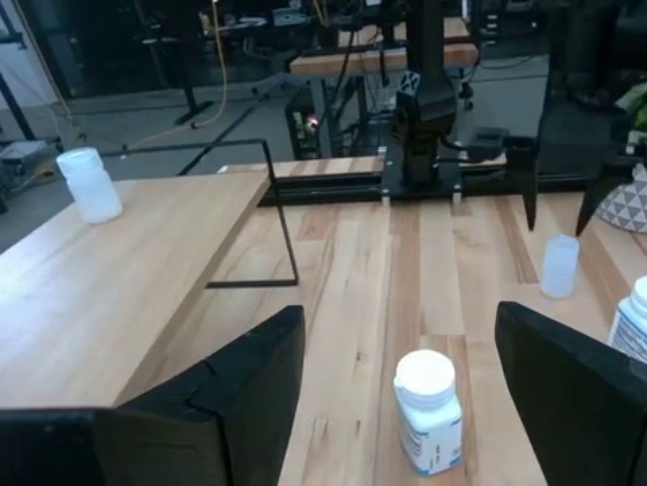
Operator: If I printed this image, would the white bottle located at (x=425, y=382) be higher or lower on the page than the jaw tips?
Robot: lower
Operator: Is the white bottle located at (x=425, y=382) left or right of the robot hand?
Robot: right
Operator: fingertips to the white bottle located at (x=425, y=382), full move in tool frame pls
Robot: 3.3 cm to the right, 12.5 cm down and 14.3 cm forward
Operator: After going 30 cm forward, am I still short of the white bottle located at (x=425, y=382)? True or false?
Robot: false
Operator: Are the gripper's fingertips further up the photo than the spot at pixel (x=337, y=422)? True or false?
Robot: true
